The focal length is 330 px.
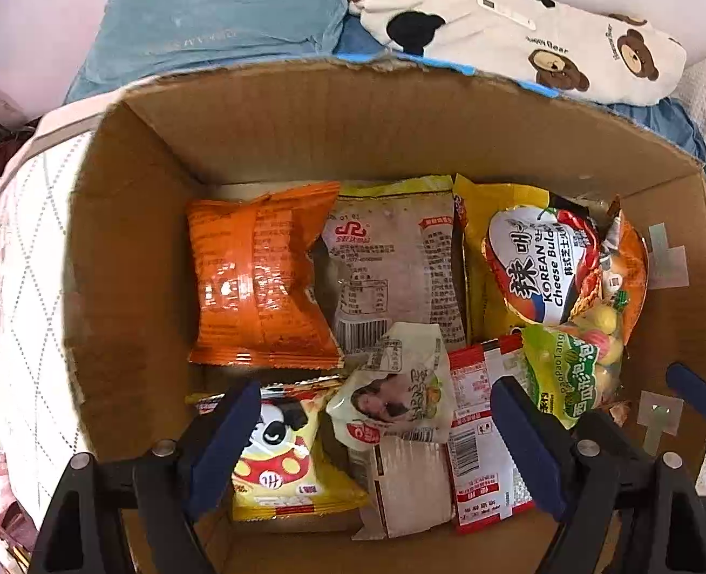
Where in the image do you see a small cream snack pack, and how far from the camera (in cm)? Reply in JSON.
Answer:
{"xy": [399, 396], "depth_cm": 14.3}

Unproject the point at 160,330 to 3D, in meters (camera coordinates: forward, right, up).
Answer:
(0.135, -0.090, -0.020)

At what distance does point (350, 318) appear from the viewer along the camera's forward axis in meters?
0.162

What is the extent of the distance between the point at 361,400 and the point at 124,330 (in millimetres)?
108

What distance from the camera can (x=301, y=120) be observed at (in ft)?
0.408

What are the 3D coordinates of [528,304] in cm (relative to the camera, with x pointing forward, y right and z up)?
(16.4, 9.6, -0.9)

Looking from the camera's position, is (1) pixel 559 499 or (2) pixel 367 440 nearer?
(1) pixel 559 499

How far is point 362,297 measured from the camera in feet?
0.525

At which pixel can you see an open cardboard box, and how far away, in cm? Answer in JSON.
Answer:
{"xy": [118, 256], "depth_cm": 10.7}

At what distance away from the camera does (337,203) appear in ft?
0.569

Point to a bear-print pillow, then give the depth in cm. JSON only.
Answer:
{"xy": [523, 34], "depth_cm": 55.7}

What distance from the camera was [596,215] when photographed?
0.204 m

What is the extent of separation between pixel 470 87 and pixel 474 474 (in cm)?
19.4

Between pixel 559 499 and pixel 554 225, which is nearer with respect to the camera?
pixel 559 499

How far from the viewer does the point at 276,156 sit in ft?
0.505

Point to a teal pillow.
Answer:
[221, 13]

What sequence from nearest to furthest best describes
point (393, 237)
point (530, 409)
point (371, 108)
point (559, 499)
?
point (559, 499), point (530, 409), point (371, 108), point (393, 237)

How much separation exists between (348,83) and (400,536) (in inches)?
9.74

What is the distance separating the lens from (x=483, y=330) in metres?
0.178

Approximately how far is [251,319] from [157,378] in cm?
5.4

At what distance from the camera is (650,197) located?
16.9cm

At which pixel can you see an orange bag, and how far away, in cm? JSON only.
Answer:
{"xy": [258, 277], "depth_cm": 14.2}

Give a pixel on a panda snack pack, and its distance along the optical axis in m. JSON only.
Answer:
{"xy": [280, 456], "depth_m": 0.142}
